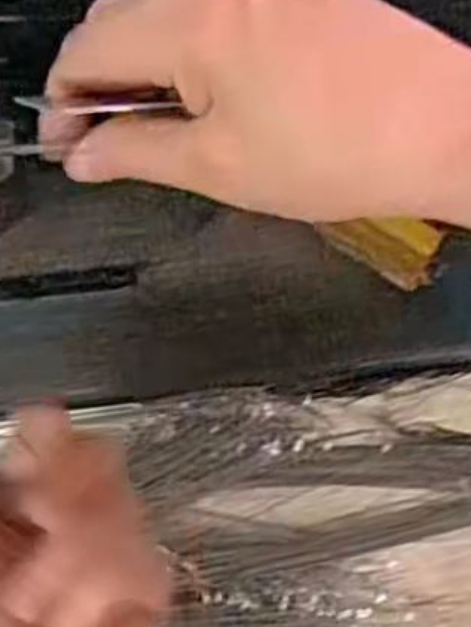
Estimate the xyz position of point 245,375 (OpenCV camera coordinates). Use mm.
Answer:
(5, 29, 429)

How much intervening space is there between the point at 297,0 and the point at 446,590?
26.8 cm

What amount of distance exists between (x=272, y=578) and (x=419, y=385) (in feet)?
0.366

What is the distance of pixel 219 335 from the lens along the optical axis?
16.57 inches

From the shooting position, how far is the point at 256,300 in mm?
413

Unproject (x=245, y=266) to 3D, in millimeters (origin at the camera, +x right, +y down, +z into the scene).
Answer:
(5, -20, 407)

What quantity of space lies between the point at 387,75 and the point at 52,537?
0.537ft

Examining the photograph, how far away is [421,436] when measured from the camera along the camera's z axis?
1.391 feet

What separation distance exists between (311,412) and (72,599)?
17.0cm

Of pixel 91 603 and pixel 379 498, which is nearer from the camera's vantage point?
pixel 91 603

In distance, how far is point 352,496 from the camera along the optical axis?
1.368 feet

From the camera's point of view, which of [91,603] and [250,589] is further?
[250,589]

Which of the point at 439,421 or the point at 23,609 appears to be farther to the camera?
the point at 439,421

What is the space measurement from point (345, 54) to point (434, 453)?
229mm

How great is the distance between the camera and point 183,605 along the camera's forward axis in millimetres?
403

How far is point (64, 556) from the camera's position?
0.283m

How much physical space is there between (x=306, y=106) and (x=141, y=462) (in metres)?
0.221

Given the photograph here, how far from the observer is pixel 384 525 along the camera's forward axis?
41.3 centimetres

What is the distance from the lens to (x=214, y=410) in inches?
16.74

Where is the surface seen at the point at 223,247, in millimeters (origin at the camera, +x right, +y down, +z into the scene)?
(-5, -28, 404)

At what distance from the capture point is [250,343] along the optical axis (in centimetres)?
42.2
